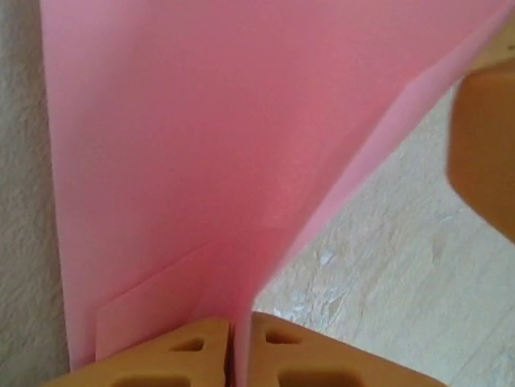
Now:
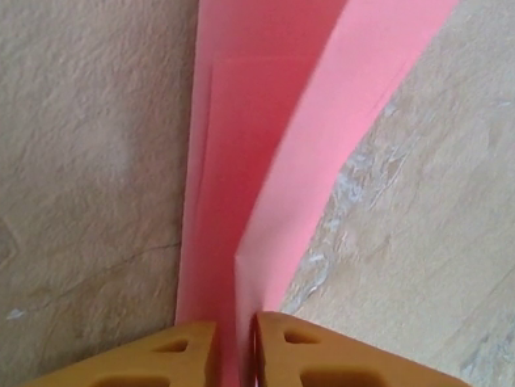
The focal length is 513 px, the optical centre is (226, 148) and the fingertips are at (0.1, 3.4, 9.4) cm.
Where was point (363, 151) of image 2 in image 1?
[301, 301]
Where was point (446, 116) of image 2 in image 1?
[385, 246]
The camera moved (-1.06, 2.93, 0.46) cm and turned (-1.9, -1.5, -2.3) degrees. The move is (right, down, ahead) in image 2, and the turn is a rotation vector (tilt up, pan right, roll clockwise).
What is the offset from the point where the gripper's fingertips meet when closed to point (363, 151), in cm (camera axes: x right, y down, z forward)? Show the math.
In image 1: (301, 301)
Lens distortion: small
With the camera's turn undone = (301, 301) rotated by (1.9, 1.5, 2.3) degrees = (308, 286)
Disparity in y = 286 - 151 = 135 px
Pixels from centre = 286 - 148 = 138 px
Depth = (focal length * move down - pixels from centre * move ahead) / disparity = (513 * 2.93 - 138 * 0.46) / 135 = (1503.09 - 63.48) / 135 = 1439.61 / 135 = 10.7 cm
Right of the camera = (x - centre x) * depth / focal length = (363 - 226) * 10.7 / 513 = 2.9 cm
Down from the camera = (y - centre y) * depth / focal length = (151 - 148) * 10.7 / 513 = 0.1 cm
Offset = (right, down, depth) - fingertips = (2.9, 0.1, 10.7) - (0.1, 3.4, 9.4) = (2.8, -3.3, 1.3) cm
Would closing now pinch that exact spot? no
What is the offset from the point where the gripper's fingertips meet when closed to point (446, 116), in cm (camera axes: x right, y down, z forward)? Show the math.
In image 1: (385, 246)
Lens distortion: small
With the camera's turn undone = (385, 246) rotated by (1.9, 1.5, 2.3) degrees = (395, 236)
Disparity in y = 236 - 116 = 120 px
Pixels from centre = 236 - 148 = 88 px
Depth = (focal length * move down - pixels from centre * move ahead) / disparity = (513 * 2.93 - 88 * 0.46) / 120 = (1503.09 - 40.48) / 120 = 1462.61 / 120 = 12.2 cm
Right of the camera = (x - centre x) * depth / focal length = (446 - 226) * 12.2 / 513 = 5.2 cm
Down from the camera = (y - centre y) * depth / focal length = (116 - 148) * 12.2 / 513 = -0.8 cm
Offset = (right, down, depth) - fingertips = (5.2, -0.8, 12.2) - (0.1, 3.4, 9.4) = (5.1, -4.2, 2.8) cm
Would closing now pinch that exact spot? no
